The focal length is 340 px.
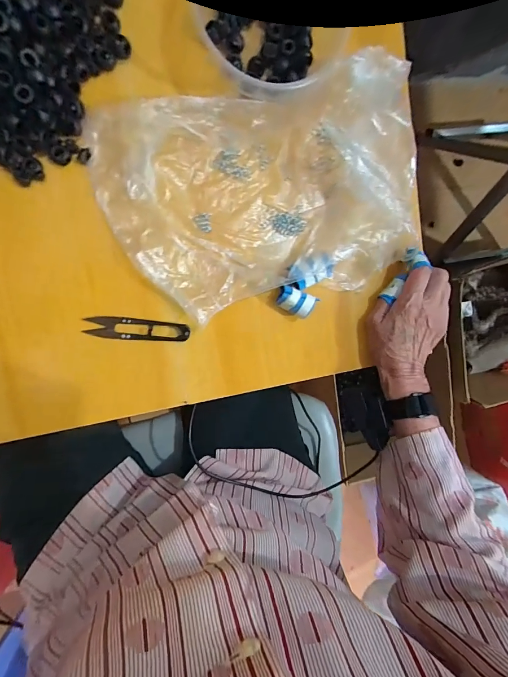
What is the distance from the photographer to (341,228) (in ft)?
1.144

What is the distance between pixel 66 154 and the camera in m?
0.323

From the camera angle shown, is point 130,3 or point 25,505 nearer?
point 130,3

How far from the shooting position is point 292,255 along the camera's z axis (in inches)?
14.60

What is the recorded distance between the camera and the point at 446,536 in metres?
0.320

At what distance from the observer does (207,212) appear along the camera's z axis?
356 millimetres

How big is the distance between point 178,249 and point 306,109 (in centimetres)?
18.7

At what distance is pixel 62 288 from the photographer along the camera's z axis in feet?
1.110

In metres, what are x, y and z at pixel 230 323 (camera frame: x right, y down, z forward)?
(-0.026, -0.016, 0.372)

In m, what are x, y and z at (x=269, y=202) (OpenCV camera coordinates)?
(0.016, -0.144, 0.365)

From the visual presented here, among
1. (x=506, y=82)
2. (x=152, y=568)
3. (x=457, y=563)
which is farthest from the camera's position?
(x=506, y=82)

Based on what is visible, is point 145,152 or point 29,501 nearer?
point 145,152

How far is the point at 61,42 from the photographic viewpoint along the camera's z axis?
1.011 ft

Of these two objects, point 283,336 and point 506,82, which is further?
point 506,82

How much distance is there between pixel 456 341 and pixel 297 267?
1.670 ft

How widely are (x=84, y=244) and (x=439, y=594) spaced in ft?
1.482

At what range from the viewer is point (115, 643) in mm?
190

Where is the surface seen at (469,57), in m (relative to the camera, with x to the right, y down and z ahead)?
(0.513, -0.669, 0.819)

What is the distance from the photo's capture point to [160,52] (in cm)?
33.4

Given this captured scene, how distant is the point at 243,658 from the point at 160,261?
12.25 inches

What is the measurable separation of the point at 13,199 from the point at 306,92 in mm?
297

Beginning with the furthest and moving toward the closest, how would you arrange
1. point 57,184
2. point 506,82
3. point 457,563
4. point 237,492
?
point 506,82 → point 237,492 → point 57,184 → point 457,563
